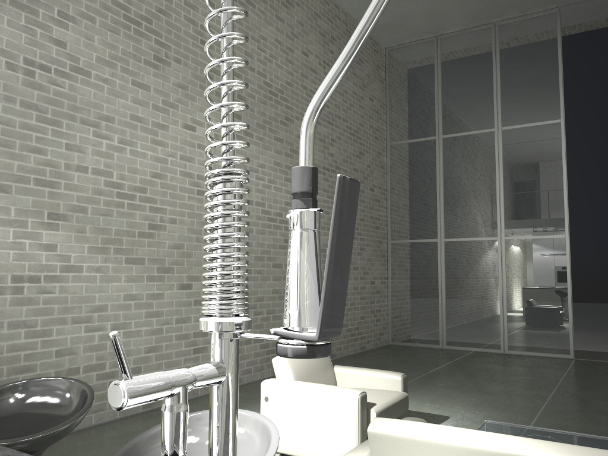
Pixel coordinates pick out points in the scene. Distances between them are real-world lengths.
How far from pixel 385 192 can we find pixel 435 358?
11.4ft

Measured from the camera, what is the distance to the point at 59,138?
447 cm

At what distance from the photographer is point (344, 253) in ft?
1.08

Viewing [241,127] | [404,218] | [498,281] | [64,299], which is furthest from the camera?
[404,218]

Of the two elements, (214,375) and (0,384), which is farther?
(0,384)

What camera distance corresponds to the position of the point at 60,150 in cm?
447

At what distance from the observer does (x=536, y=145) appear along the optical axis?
30.0 ft

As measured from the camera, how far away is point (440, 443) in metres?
2.10

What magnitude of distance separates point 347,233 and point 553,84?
10.1 meters

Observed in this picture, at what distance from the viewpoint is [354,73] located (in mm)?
9524

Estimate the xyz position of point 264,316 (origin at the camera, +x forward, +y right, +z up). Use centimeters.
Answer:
(686, -51, -116)

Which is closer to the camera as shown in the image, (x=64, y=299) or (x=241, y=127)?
(x=241, y=127)

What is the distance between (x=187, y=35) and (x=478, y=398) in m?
5.14

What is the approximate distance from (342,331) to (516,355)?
9.94 feet

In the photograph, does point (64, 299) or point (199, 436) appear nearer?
point (199, 436)

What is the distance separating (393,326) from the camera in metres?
10.3

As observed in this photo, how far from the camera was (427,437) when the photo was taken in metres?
2.12

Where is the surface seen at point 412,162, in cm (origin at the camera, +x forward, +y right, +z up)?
(1031, 213, 127)

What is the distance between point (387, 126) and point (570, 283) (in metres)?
4.47

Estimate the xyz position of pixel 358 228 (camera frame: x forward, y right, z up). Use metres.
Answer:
(9.36, 0.97, -0.01)

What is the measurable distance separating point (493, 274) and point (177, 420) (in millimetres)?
9696

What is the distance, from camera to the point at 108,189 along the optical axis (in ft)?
16.0

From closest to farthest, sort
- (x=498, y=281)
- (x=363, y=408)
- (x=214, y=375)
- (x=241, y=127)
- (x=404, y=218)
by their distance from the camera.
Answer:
(x=214, y=375)
(x=241, y=127)
(x=363, y=408)
(x=498, y=281)
(x=404, y=218)
